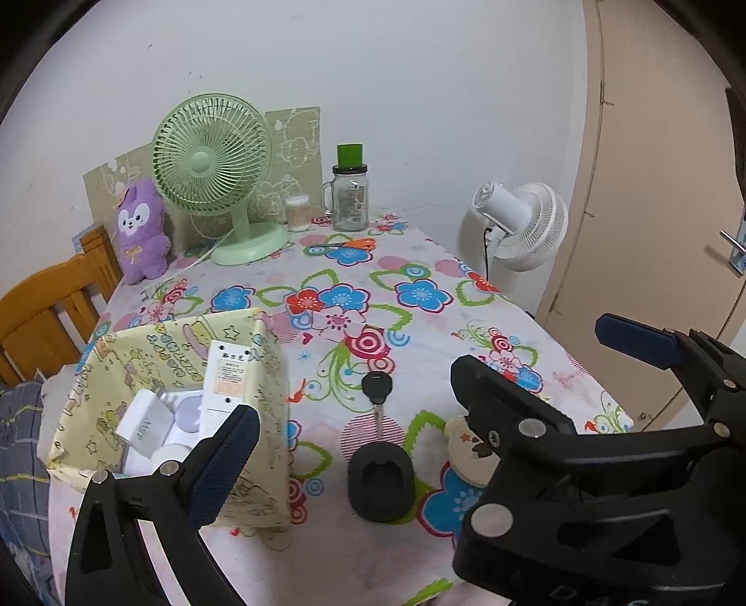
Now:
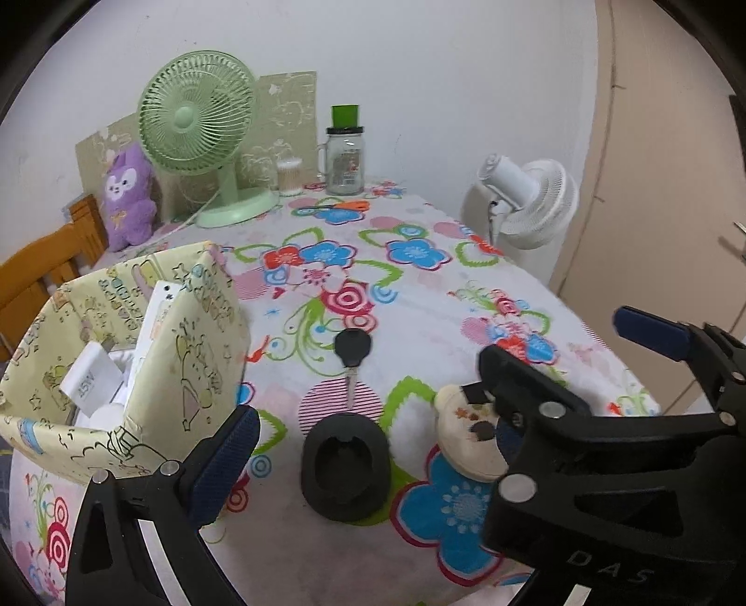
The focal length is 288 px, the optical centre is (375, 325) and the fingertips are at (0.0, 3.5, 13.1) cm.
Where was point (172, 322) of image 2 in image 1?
[253, 389]
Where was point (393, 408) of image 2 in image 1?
[413, 435]
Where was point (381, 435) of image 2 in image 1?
[406, 457]
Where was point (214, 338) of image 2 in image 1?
[274, 392]
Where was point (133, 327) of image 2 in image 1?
[182, 374]
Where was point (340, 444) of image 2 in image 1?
[377, 466]
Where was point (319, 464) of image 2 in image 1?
[364, 483]
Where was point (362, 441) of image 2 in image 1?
[394, 463]
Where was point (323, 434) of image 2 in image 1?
[363, 459]
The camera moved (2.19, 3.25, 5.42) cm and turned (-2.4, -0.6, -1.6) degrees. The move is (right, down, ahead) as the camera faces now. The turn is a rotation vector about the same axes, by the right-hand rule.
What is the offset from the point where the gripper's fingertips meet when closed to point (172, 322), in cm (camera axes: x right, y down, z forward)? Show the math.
In image 1: (253, 389)
Lens distortion: too large to triangulate
Estimated depth ≈ 11.2 cm
Right of the camera ≈ -9.7 cm
Down from the camera ≈ -0.2 cm
Offset = (right, down, depth) − fingertips = (-9.7, -0.2, 11.2) − (0.0, 3.5, 13.1) = (-9.7, -3.7, -1.9) cm
Would closing now pinch that exact spot? no
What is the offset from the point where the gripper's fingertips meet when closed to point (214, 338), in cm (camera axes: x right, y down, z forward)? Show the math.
In image 1: (274, 392)
Lens distortion: too large to triangulate
Estimated depth ≈ 15.6 cm
Right of the camera ≈ -9.9 cm
Down from the camera ≈ 0.7 cm
Offset = (right, down, depth) − fingertips = (-9.9, 0.7, 15.6) − (0.0, 3.5, 13.1) = (-9.9, -2.8, 2.5) cm
Would closing now pinch that exact spot? no
